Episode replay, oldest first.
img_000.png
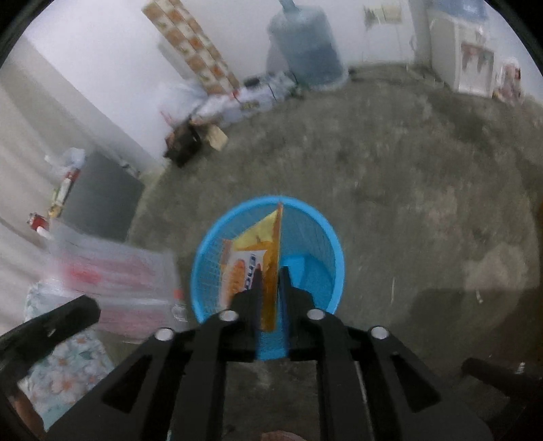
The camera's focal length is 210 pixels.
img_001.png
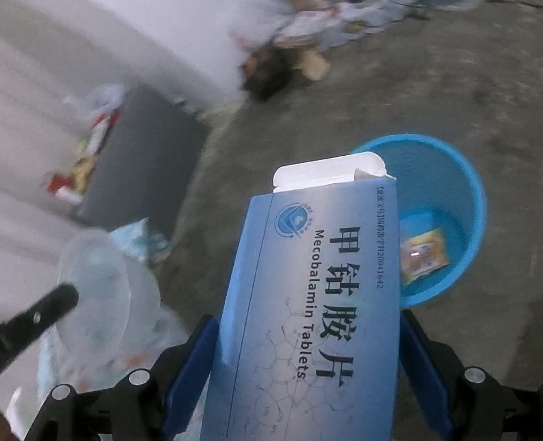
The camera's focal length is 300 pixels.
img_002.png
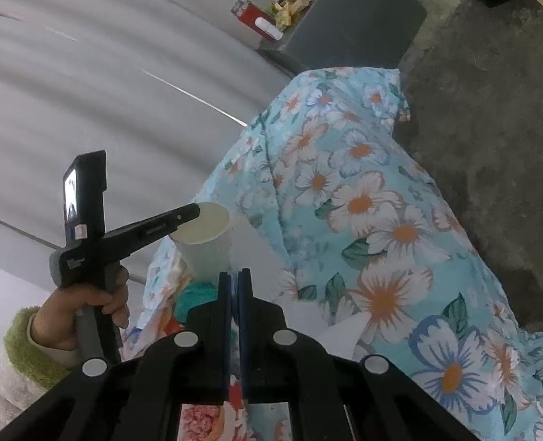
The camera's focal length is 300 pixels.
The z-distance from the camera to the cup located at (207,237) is 12.3in.
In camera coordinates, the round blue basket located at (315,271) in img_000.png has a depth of 17.9in.
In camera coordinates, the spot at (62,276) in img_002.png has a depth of 7.8in.
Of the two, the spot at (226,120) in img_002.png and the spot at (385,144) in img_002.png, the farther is the spot at (226,120) in img_002.png.
